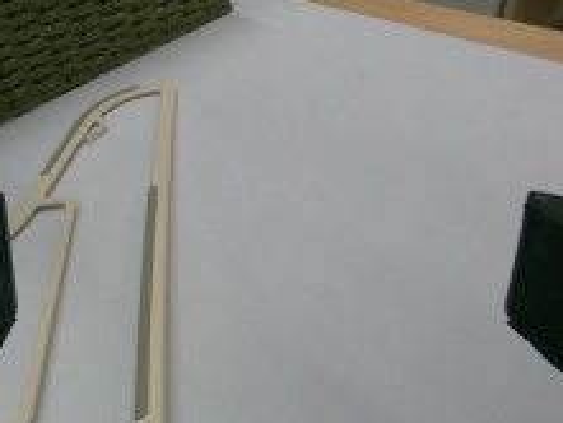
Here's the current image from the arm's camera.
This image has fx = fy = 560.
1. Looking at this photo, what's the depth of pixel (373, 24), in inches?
19.3 inches
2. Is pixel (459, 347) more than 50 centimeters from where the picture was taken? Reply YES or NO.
NO
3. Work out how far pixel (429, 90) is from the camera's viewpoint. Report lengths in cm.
40.4 centimeters
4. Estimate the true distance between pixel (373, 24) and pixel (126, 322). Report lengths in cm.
35.1 centimeters
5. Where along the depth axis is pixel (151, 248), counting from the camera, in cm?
29.3 centimeters
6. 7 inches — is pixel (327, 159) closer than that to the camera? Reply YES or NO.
NO
